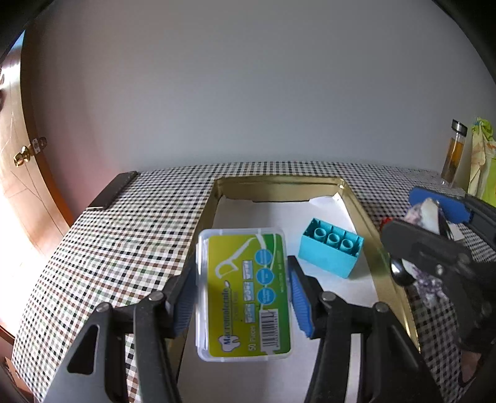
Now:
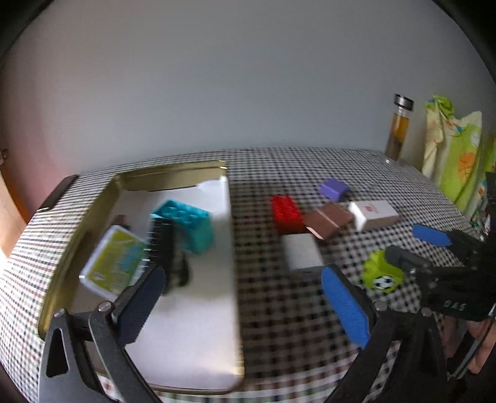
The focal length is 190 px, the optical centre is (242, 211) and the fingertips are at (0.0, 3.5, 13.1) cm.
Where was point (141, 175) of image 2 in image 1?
[247, 183]
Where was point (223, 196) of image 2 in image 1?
[347, 215]
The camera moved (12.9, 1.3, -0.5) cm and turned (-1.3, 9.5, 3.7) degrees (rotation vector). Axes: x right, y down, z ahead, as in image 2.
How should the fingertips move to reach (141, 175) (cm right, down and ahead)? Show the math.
Same point in image 1: (247, 183)
Lens distortion: too large to triangulate
Depth ≈ 28.4 cm
Right of the camera ≈ -16.9 cm
Down from the camera ≈ -6.1 cm
From the fingertips = (right, down, depth) - fingertips = (-16.9, -6.1, 28.4) - (0.0, 3.5, 13.1) = (-16.9, -9.6, 15.3) cm
Would the fingertips close on that exact spot? no
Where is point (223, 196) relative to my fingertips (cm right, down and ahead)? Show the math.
Same point in image 1: (347, 215)
Lens distortion: too large to triangulate
Depth ≈ 27.7 cm
Right of the camera = (x - centre x) * depth / focal length = (223 - 242) * 27.7 / 190 = -2.8 cm
Down from the camera = (y - centre y) * depth / focal length = (196 - 211) * 27.7 / 190 = -2.2 cm
From the fingertips = (right, down, depth) - fingertips = (-2.8, -2.2, 27.7) - (0.0, 3.5, 13.1) = (-2.8, -5.7, 14.6) cm
Would the fingertips close on that exact spot? no
